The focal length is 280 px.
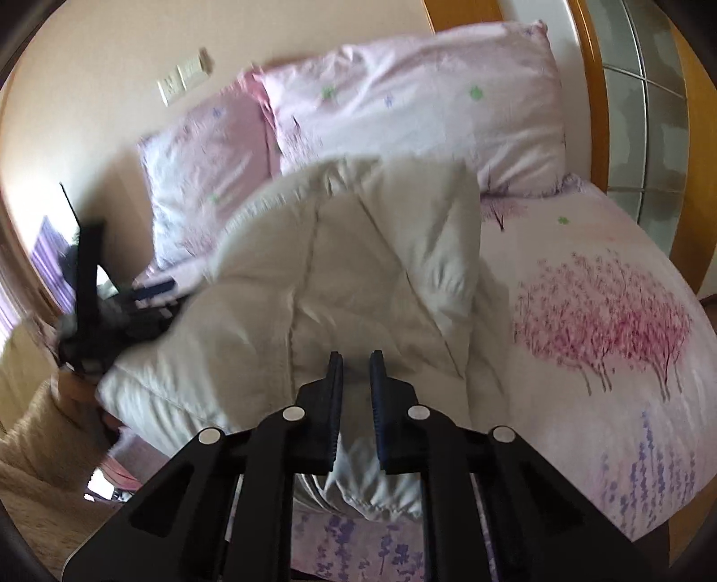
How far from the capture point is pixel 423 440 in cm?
6.9

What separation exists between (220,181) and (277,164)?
0.429 feet

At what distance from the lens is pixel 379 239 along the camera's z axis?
165mm

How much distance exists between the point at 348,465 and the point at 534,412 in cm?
15.6

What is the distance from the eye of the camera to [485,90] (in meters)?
0.291

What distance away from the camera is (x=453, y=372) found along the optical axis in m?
0.137

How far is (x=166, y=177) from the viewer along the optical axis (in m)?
0.534

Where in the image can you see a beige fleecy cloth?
(40, 447)

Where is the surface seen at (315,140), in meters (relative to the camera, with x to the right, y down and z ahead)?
(-0.073, -0.272, 0.434)

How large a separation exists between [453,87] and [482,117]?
6.2 centimetres

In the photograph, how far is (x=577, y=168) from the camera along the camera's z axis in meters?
0.437

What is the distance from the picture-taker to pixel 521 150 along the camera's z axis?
338mm

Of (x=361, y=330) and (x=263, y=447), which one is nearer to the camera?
(x=263, y=447)

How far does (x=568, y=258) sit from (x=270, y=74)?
56.9 cm

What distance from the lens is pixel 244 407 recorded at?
0.112 metres

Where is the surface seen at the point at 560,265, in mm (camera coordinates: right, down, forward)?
(245, -35, 268)

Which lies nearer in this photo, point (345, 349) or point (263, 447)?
point (263, 447)

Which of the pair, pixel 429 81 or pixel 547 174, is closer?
pixel 429 81
